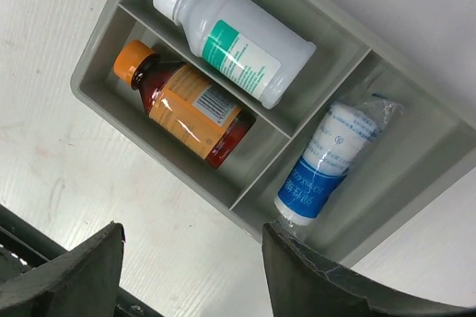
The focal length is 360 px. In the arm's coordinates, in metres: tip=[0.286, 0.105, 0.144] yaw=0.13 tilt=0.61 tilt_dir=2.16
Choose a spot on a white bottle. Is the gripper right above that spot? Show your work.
White bottle: at (237, 37)
Going straight down, the gripper lands at: (246, 154)
Error right in the image: about -0.002 m
Error up in the image: about 0.080 m
Image right, in the arm's axes = (cos(yaw), sin(yaw)) = (cos(0.13), sin(0.13)) = (0.992, 0.130)
Image up, in the arm's axes = (-sin(yaw), cos(yaw)) = (-0.130, 0.992)
Move = error right * image right + error up * image up = -0.002 * (0.992, 0.130) + 0.080 * (-0.130, 0.992) = (-0.012, 0.079) m
Target = tip + move = (0.286, 0.105) + (-0.012, 0.079) = (0.274, 0.184) m
Length of the move = sqrt((-0.012)^2 + 0.079^2) = 0.080 m
Lined up (within 0.02 m)? 0.080 >= 0.02, so no
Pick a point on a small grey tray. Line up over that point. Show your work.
Small grey tray: at (433, 144)
Going straight down, the gripper lands at: (246, 154)
Error right in the image: about 0.121 m
Error up in the image: about 0.015 m
Image right, in the arm's axes = (cos(yaw), sin(yaw)) = (cos(0.13), sin(0.13)) = (0.992, 0.130)
Image up, in the arm's axes = (-sin(yaw), cos(yaw)) = (-0.130, 0.992)
Move = error right * image right + error up * image up = 0.121 * (0.992, 0.130) + 0.015 * (-0.130, 0.992) = (0.118, 0.031) m
Target = tip + move = (0.286, 0.105) + (0.118, 0.031) = (0.404, 0.136) m
Length of the move = sqrt(0.118^2 + 0.031^2) = 0.122 m
Lined up to begin with (within 0.02 m)? 0.122 >= 0.02, so no
